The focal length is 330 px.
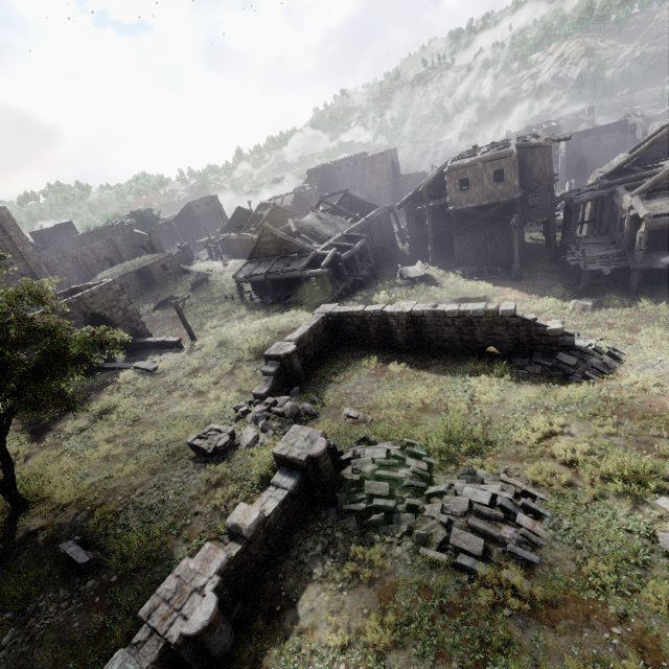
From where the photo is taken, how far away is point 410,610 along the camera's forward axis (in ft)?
23.4

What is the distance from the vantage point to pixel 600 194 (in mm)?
23453

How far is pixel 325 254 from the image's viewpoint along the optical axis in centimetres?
2867

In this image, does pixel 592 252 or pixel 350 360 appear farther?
pixel 592 252

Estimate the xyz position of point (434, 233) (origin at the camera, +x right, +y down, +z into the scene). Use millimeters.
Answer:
(9335, -9433, 31281)

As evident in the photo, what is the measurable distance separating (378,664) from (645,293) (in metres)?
23.1

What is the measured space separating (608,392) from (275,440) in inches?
502

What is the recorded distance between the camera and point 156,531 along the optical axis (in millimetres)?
10484

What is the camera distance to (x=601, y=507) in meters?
8.18

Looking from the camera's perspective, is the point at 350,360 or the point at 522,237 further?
the point at 522,237

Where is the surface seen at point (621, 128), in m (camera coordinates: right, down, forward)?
(45.36, -32.63, 52.88)

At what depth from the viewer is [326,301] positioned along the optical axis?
2709cm

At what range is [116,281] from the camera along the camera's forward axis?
24.5 metres

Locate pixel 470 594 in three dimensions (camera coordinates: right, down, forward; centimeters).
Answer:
(289, 550, 708)

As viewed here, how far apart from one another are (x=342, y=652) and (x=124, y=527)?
319 inches

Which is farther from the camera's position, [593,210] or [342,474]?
[593,210]

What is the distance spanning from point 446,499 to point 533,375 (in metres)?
8.03

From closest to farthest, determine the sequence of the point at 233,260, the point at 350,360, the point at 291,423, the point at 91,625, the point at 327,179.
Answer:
the point at 91,625 → the point at 291,423 → the point at 350,360 → the point at 233,260 → the point at 327,179

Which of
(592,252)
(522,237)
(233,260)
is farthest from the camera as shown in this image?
(233,260)

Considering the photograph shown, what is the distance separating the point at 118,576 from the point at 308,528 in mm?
5493

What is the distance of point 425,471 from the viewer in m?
10.7

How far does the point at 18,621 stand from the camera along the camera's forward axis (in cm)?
876

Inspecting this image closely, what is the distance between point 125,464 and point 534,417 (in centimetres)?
1564
